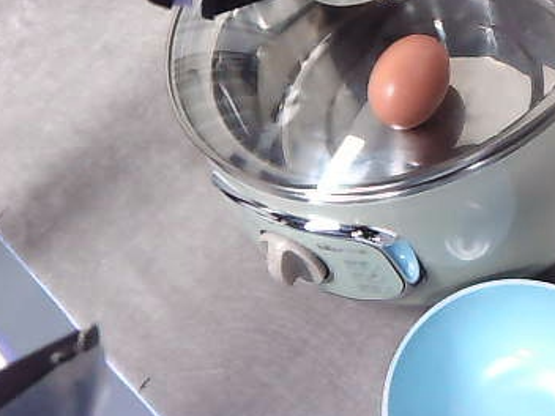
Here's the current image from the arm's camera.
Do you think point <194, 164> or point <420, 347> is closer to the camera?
Point <420, 347>, it seems.
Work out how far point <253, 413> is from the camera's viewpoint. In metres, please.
Maybe 0.422 metres.
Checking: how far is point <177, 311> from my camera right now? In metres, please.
It's about 0.481 metres away.
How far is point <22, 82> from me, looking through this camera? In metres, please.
It's 0.681 metres away.
